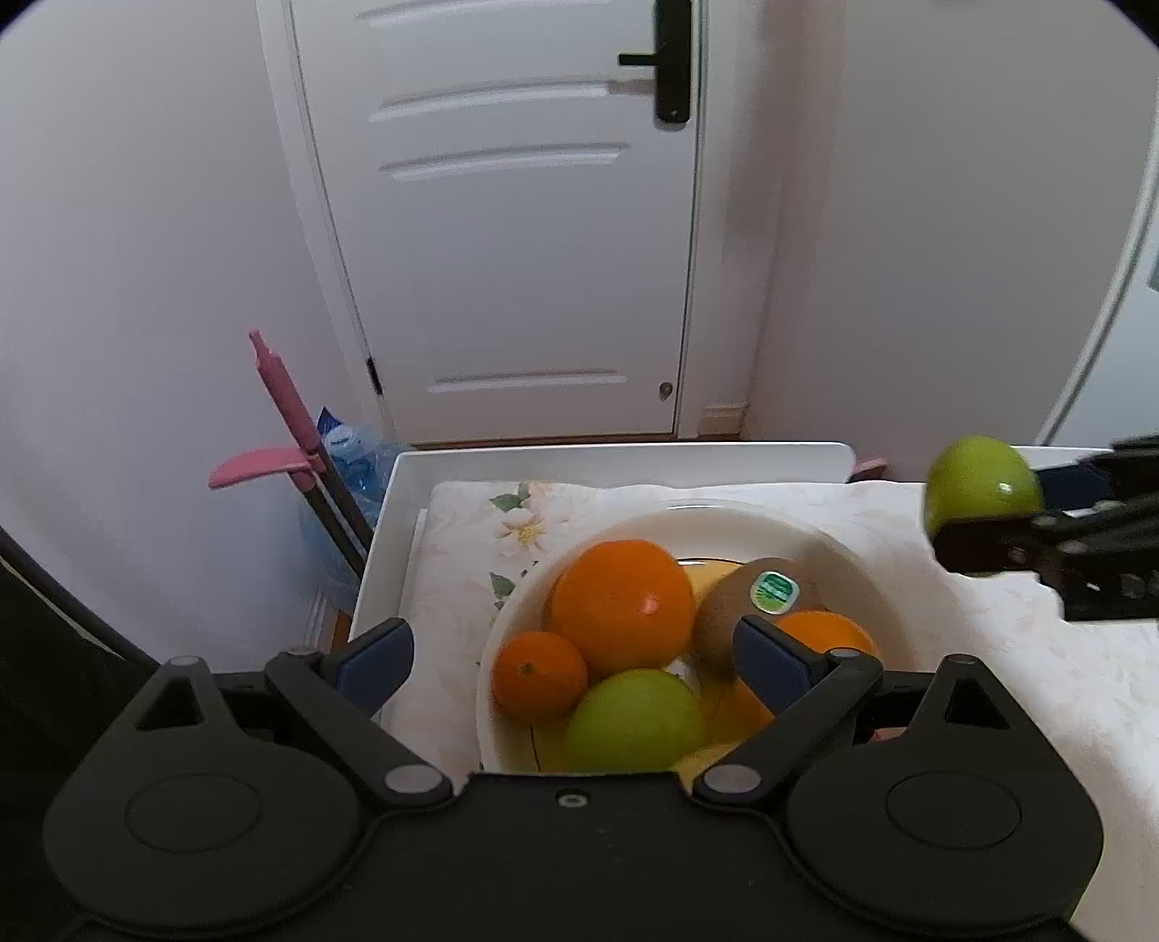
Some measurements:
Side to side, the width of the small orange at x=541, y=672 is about 3.7cm.
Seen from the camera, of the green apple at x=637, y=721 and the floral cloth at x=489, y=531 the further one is the floral cloth.
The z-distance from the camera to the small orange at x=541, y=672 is 19.5cm.
